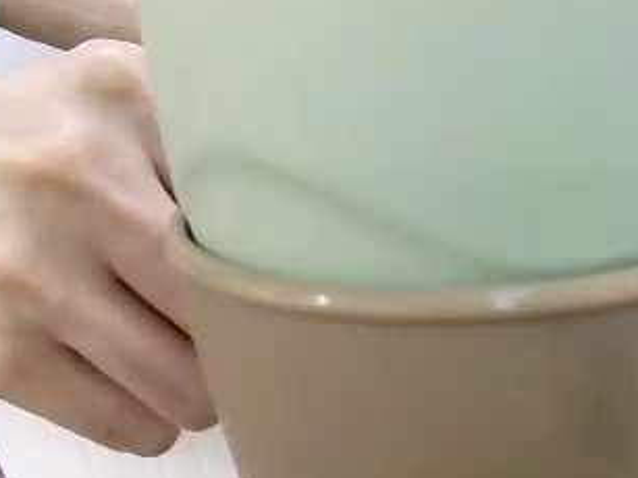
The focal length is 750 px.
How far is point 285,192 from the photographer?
6.8 cm

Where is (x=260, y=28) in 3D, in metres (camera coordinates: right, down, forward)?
(-0.005, -0.018, 0.063)

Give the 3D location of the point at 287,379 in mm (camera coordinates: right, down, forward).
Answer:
(-3, 13, 72)

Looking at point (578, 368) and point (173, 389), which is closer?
point (578, 368)

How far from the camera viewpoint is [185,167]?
77mm

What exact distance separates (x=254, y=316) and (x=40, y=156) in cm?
9.6

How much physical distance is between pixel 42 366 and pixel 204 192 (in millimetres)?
103

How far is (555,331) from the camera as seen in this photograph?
0.061 metres

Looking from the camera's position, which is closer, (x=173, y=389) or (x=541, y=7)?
(x=541, y=7)

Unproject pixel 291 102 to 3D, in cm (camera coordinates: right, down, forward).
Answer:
(-0.2, -1.2, 6.4)

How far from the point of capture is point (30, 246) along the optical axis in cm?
15.1

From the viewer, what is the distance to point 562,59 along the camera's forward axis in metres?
0.057

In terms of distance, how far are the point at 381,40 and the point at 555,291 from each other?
2.5 cm

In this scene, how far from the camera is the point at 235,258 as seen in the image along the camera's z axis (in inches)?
2.99

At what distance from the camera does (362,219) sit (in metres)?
0.065

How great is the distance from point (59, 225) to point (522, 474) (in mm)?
116

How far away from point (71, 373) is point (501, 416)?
124 millimetres

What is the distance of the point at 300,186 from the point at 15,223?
105mm

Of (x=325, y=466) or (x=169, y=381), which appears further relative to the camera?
(x=169, y=381)

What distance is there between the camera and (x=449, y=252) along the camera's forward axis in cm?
6.4

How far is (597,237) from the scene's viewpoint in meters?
0.062
